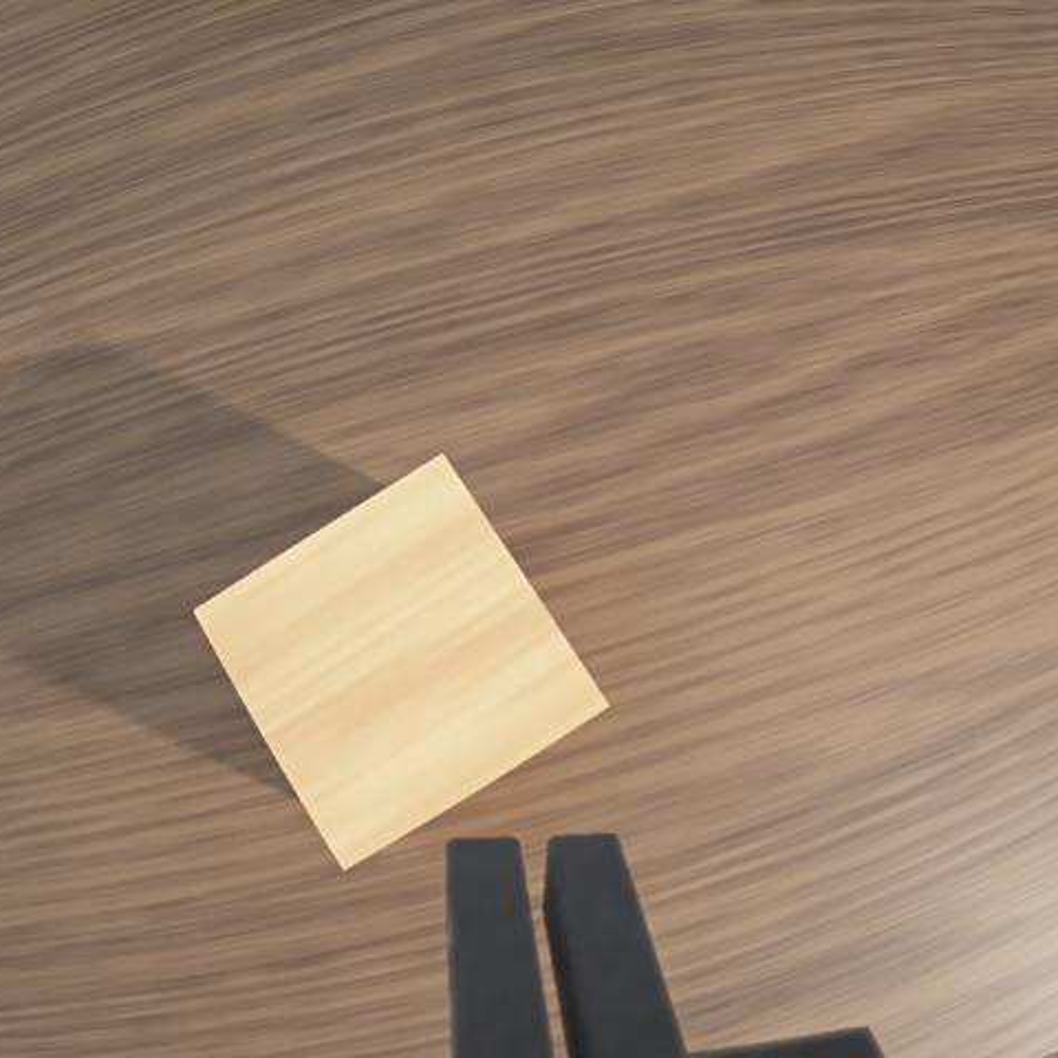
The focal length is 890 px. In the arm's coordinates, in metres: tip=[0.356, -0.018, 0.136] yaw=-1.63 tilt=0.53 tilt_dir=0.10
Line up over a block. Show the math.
Block: pixel (397, 662)
Where the gripper would land: (518, 793)
Offset right in the picture ≈ -0.021 m
Offset up in the picture ≈ 0.026 m
Picture right, in the arm's axes = (cos(yaw), sin(yaw)) = (cos(-1.63), sin(-1.63)) = (-0.059, -0.998)
Picture up, in the arm's axes = (-sin(yaw), cos(yaw)) = (0.998, -0.059)
Move = offset right * picture right + offset up * picture up = -0.021 * (-0.059, -0.998) + 0.026 * (0.998, -0.059) = (0.027, 0.019) m
Goal = tip + move = (0.356, -0.018) + (0.027, 0.019) = (0.383, 0.001) m
Length of the move = sqrt(0.027^2 + 0.019^2) = 0.033 m
Lined up already (within 0.02 m)? 0.033 >= 0.02, so no
